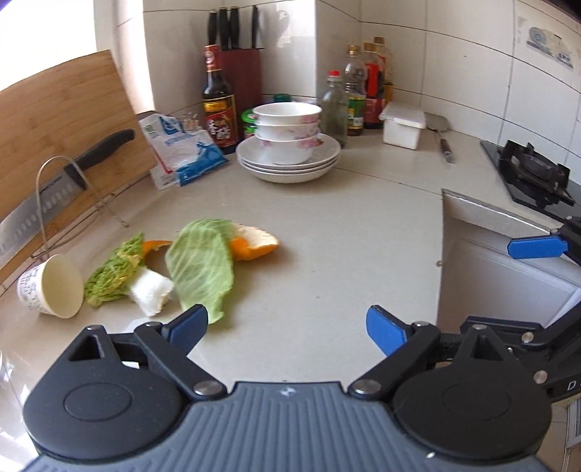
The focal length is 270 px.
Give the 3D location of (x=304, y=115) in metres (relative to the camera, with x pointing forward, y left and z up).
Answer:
(0.376, -0.026, 0.195)

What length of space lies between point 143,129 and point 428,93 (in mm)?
894

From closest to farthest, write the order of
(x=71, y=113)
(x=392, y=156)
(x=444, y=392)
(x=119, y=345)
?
(x=444, y=392) → (x=119, y=345) → (x=71, y=113) → (x=392, y=156)

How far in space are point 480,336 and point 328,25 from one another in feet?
2.284

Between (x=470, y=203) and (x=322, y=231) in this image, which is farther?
(x=470, y=203)

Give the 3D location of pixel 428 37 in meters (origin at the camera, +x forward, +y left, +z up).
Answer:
(0.620, -0.478, 0.699)

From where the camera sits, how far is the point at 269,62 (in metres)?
0.543

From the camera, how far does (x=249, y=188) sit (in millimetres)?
438

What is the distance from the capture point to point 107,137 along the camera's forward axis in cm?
31.9

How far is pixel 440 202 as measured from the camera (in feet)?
1.325

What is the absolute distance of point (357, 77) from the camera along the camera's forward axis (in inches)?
21.90

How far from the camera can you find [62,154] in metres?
0.273

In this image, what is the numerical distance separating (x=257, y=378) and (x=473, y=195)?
491mm

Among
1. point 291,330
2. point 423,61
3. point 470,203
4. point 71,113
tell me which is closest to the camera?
point 291,330

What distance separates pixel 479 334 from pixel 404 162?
0.522 metres

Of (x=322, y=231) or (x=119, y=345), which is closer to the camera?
(x=119, y=345)

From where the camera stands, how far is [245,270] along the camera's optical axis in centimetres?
29.8

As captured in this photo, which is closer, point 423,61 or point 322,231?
point 322,231

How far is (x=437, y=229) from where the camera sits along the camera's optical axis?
1.141 ft

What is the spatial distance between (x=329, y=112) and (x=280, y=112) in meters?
0.135

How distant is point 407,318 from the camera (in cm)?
24.1

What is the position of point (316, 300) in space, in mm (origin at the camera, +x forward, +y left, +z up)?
(265, -29, -56)

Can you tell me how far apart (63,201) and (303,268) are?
342 millimetres
